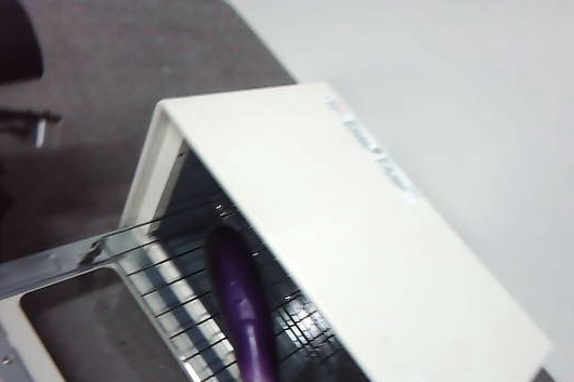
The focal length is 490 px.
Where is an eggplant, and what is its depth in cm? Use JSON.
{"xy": [235, 278], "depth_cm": 43.0}
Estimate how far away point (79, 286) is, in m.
0.484
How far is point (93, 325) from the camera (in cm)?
47.1
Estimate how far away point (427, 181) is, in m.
0.783
